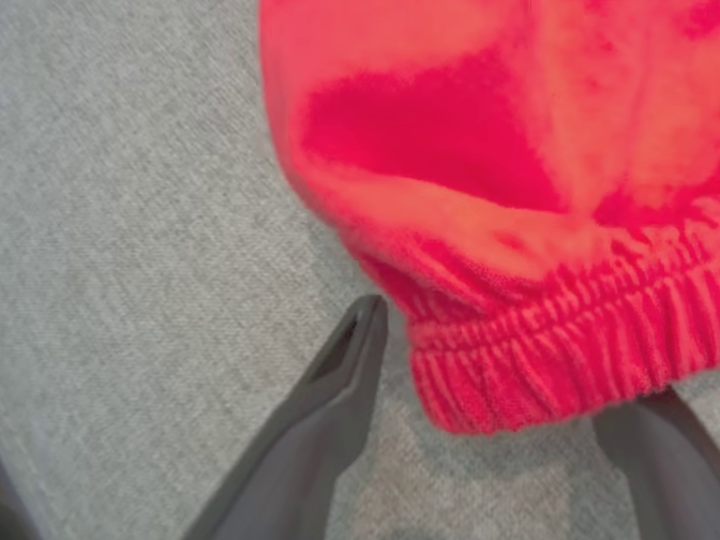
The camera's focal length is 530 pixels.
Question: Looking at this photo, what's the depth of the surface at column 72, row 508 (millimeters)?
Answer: 120 millimeters

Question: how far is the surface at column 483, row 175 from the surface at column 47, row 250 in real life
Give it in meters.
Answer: 0.112 meters

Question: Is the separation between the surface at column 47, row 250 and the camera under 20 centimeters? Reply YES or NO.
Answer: YES

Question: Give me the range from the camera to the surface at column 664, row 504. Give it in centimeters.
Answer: 6.2 centimeters

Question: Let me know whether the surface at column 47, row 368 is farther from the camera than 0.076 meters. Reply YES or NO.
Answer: YES

